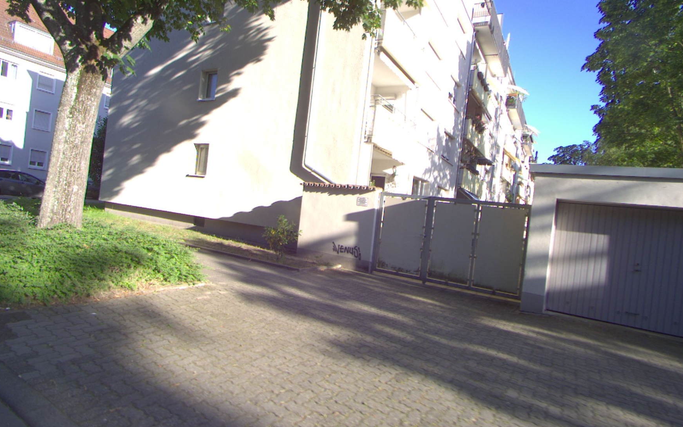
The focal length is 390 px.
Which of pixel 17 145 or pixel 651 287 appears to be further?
pixel 17 145

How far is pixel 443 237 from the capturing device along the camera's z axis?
27.9 ft

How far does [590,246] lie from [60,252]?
25.9 feet

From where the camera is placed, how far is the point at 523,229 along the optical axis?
303 inches

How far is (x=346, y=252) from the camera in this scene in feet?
31.4

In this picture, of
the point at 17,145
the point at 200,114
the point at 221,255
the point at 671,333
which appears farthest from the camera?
the point at 17,145

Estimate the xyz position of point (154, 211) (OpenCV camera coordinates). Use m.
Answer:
(-7.68, -0.09, 15.84)

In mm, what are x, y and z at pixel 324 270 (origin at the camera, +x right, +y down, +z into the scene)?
(-388, 1255, 8787)

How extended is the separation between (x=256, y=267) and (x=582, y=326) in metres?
6.09

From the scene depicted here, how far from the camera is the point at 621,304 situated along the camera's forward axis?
20.8 ft

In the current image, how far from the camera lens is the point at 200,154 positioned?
14708 mm

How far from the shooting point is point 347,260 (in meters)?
9.50

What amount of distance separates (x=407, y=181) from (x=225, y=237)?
689cm

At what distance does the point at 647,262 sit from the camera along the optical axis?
6.21 metres

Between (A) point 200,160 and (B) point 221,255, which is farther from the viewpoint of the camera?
(A) point 200,160

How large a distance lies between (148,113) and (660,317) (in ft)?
56.6

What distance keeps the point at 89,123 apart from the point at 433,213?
6605 millimetres

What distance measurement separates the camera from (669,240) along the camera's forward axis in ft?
20.0

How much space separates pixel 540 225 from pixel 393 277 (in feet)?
11.4

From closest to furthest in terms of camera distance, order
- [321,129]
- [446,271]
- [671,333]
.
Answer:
1. [671,333]
2. [446,271]
3. [321,129]

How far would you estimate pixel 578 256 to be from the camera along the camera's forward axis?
6.69m

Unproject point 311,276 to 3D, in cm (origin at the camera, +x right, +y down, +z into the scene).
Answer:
(-62, 123, 787)

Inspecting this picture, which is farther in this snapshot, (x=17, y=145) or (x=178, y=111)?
(x=17, y=145)
